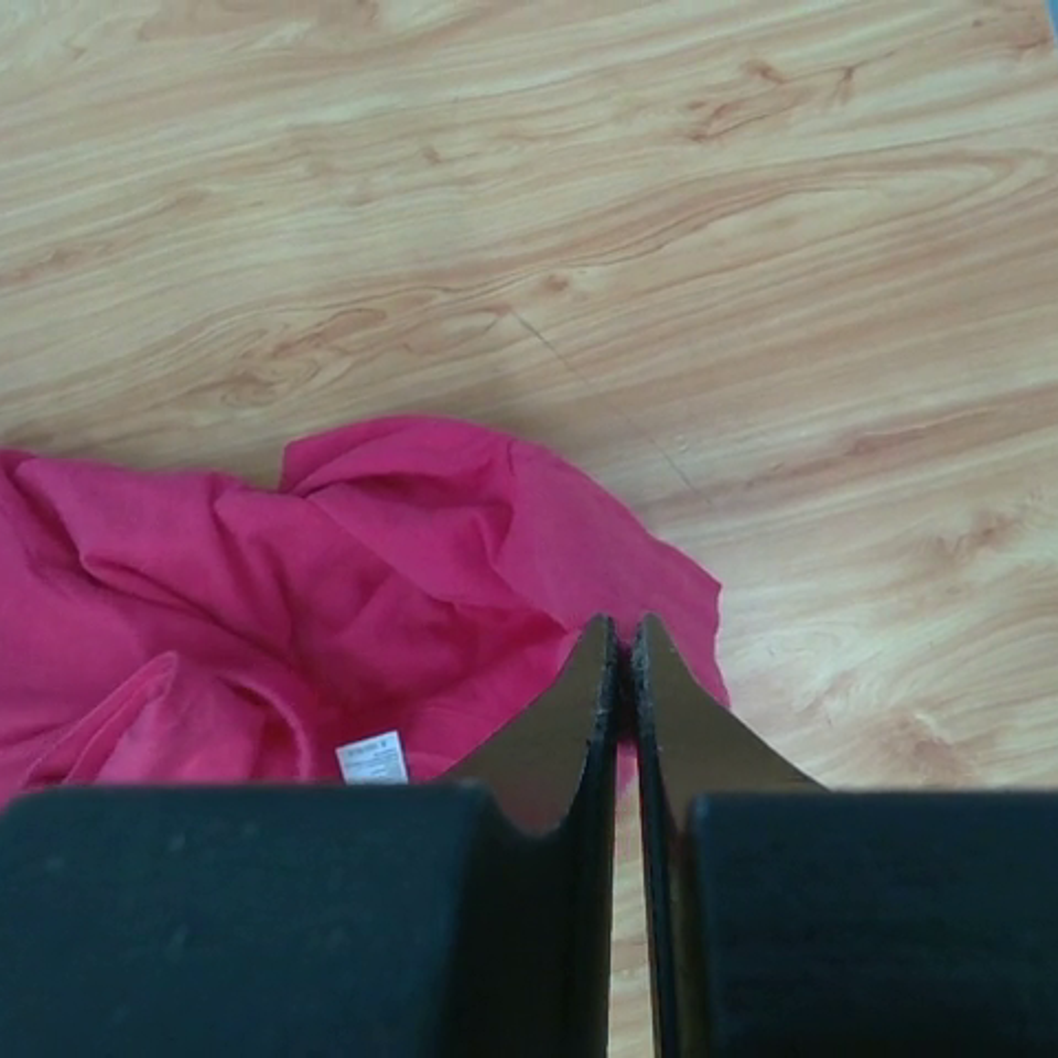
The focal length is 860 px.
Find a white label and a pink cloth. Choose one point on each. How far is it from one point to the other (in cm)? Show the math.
White label: at (371, 759), depth: about 34.4 cm
Pink cloth: at (195, 627), depth: about 33.0 cm
Difference in the image plane: about 8.5 cm
Depth difference = 34.4 - 33.0 = 1.4 cm
Straight-line distance = sqrt(difference in the image plane^2 + depth difference^2) = sqrt(8.5^2 + 1.4^2) = 8.6 cm
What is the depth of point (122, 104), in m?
0.388
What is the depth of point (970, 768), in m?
0.392
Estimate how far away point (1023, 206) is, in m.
0.400
